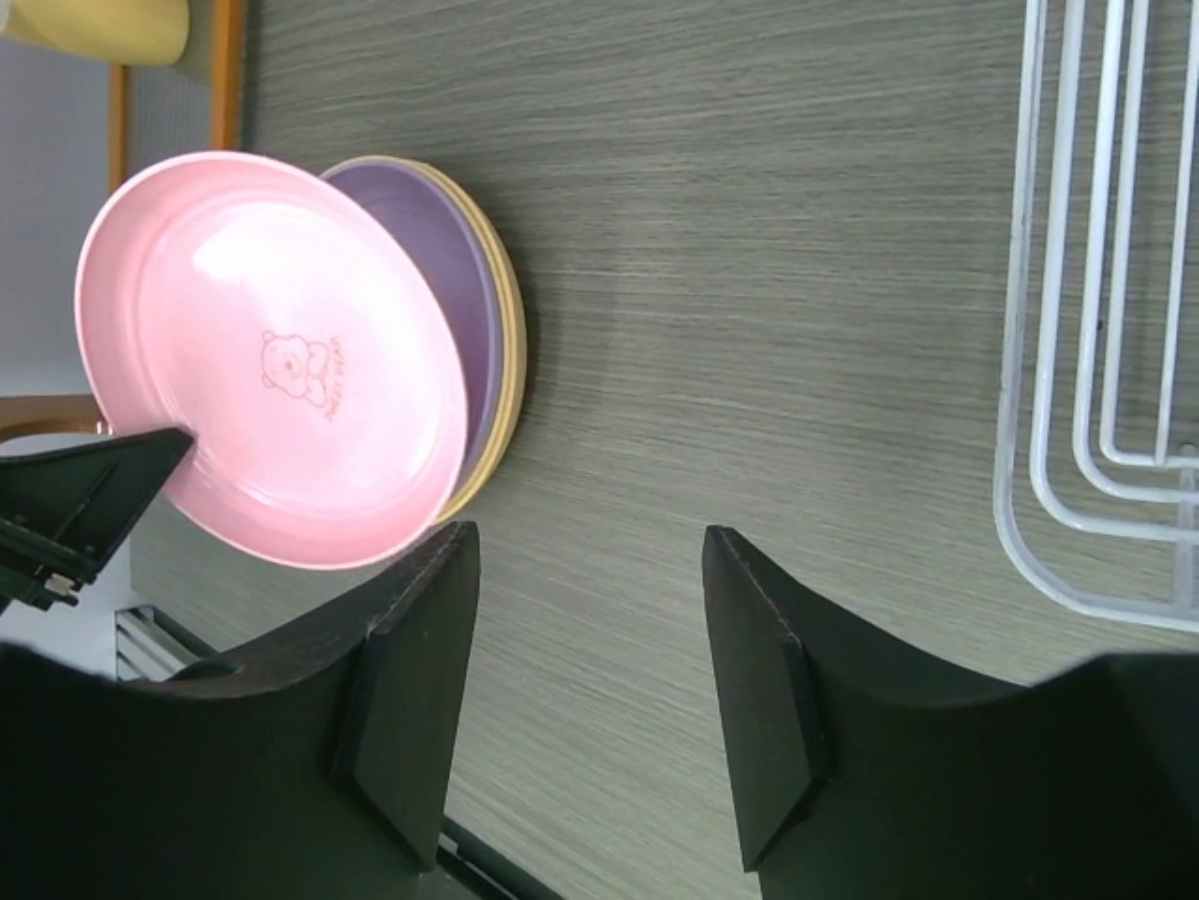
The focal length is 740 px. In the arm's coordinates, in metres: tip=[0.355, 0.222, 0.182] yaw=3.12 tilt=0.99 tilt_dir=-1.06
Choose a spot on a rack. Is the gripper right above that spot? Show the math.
Rack: pixel (1106, 357)
Spot straight below the gripper: (855, 474)
Error right in the picture: about 0.078 m
Error up in the picture: about 0.043 m
Picture right, in the arm's axes = (cos(yaw), sin(yaw)) = (cos(3.12), sin(3.12)) = (-1.000, 0.022)
Picture up, in the arm's axes = (-sin(yaw), cos(yaw)) = (-0.022, -1.000)
Move = error right * picture right + error up * picture up = 0.078 * (-1.000, 0.022) + 0.043 * (-0.022, -1.000) = (-0.079, -0.041) m
Target = tip + move = (0.355, 0.222) + (-0.079, -0.041) = (0.276, 0.181) m
Length of the move = sqrt((-0.079)^2 + (-0.041)^2) = 0.089 m
Lined up (within 0.02 m)? 0.089 >= 0.02, so no
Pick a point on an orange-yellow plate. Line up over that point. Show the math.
Orange-yellow plate: pixel (503, 374)
Spot straight below the gripper: (855, 474)
Error right in the picture: about -0.153 m
Error up in the picture: about 0.039 m
Picture right, in the arm's axes = (cos(yaw), sin(yaw)) = (cos(3.12), sin(3.12)) = (-1.000, 0.022)
Picture up, in the arm's axes = (-sin(yaw), cos(yaw)) = (-0.022, -1.000)
Move = error right * picture right + error up * picture up = -0.153 * (-1.000, 0.022) + 0.039 * (-0.022, -1.000) = (0.152, -0.042) m
Target = tip + move = (0.355, 0.222) + (0.152, -0.042) = (0.507, 0.180) m
Length of the move = sqrt(0.152^2 + (-0.042)^2) = 0.158 m
Lined up already (within 0.02 m)? 0.158 >= 0.02, so no
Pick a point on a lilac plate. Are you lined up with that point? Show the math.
Lilac plate: pixel (469, 293)
Spot straight below the gripper: (855, 474)
Error right in the picture: about -0.178 m
Error up in the picture: about 0.077 m
Picture right, in the arm's axes = (cos(yaw), sin(yaw)) = (cos(3.12), sin(3.12)) = (-1.000, 0.022)
Picture up, in the arm's axes = (-sin(yaw), cos(yaw)) = (-0.022, -1.000)
Move = error right * picture right + error up * picture up = -0.178 * (-1.000, 0.022) + 0.077 * (-0.022, -1.000) = (0.176, -0.081) m
Target = tip + move = (0.355, 0.222) + (0.176, -0.081) = (0.531, 0.141) m
Length of the move = sqrt(0.176^2 + (-0.081)^2) = 0.194 m
Lined up (within 0.02 m)? 0.194 >= 0.02, so no
